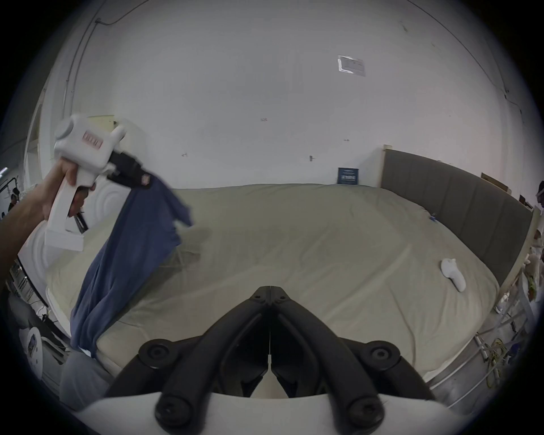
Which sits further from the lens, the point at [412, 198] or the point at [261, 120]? The point at [261, 120] is further away.
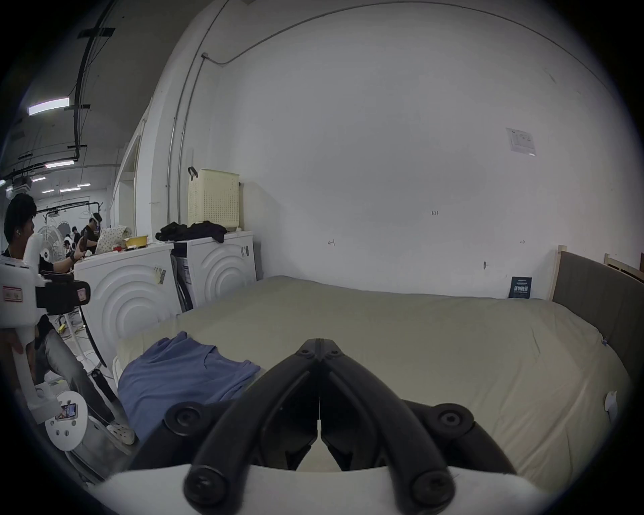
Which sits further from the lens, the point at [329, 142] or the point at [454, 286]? The point at [329, 142] is further away.
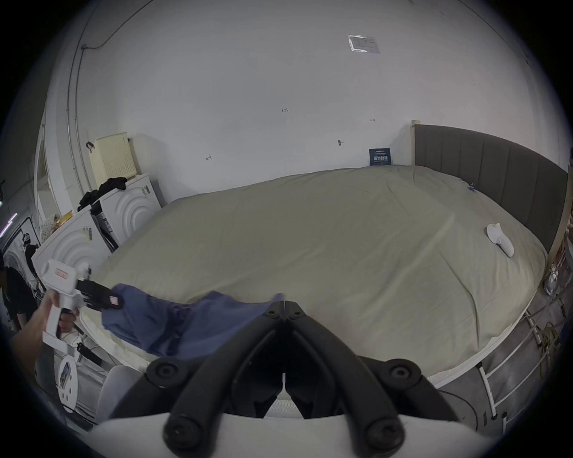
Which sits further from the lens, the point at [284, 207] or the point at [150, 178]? The point at [150, 178] is further away.
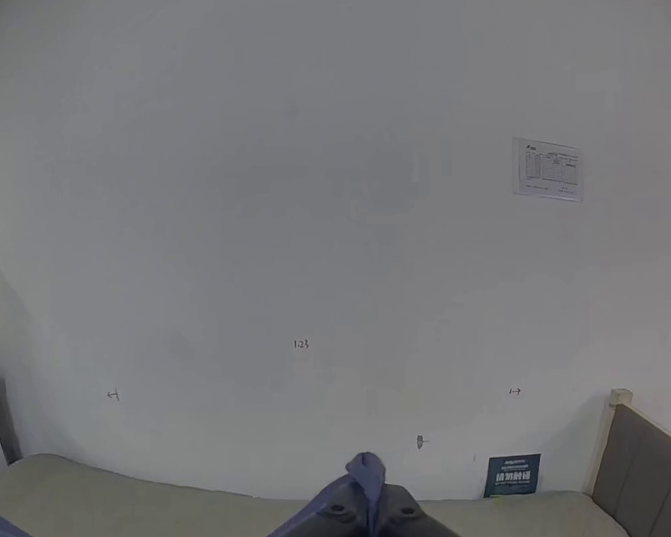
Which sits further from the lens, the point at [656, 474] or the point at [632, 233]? The point at [632, 233] is further away.
